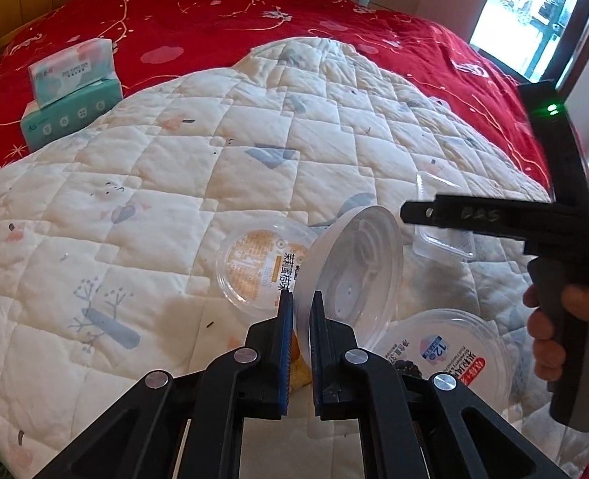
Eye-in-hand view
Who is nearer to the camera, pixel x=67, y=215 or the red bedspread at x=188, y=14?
Pretty sure it's pixel x=67, y=215.
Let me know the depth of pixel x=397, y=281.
I'd say 16.8 centimetres.
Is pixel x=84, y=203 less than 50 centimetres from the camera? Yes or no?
Yes
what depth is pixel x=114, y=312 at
I'd estimate 15.8 centimetres.
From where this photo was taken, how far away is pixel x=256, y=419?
It's roughly 14.6 centimetres from the lens.
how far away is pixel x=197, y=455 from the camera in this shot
Somewhere near 4.2 centimetres.
